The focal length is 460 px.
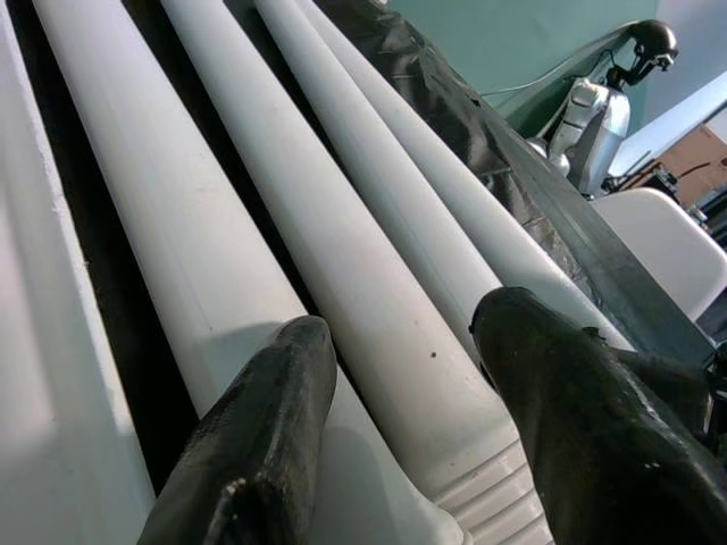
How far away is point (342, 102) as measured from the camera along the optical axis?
0.211 metres

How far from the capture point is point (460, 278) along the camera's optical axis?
14.5 cm

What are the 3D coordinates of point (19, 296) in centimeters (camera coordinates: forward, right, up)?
(11.9, -9.0, -0.6)

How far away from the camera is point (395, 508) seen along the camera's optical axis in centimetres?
10.4

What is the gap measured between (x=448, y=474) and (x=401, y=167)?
121 millimetres

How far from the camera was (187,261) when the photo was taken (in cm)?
12.4

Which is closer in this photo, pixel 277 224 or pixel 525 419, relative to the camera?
pixel 525 419

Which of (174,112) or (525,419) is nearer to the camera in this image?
(525,419)

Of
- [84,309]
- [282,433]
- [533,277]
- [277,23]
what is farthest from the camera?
[277,23]

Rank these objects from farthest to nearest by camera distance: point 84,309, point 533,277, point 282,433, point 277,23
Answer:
point 277,23
point 533,277
point 84,309
point 282,433

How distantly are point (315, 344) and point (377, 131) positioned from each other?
5.29 inches

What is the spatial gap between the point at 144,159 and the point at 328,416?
9.6 centimetres

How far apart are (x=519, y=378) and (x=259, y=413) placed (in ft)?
0.152

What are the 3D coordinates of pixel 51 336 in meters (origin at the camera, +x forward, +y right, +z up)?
(0.115, -0.079, -0.015)

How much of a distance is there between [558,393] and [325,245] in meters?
0.093

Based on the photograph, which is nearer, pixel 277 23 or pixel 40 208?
pixel 40 208

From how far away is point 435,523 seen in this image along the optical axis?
105mm

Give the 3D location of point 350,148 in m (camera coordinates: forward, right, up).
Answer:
(0.196, -0.008, 0.054)

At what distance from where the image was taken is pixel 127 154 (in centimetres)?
14.3

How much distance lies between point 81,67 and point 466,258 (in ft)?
0.499

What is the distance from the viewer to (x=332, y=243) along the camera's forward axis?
0.149 metres

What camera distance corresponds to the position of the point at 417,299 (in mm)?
138

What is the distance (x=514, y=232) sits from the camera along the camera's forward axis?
196 mm
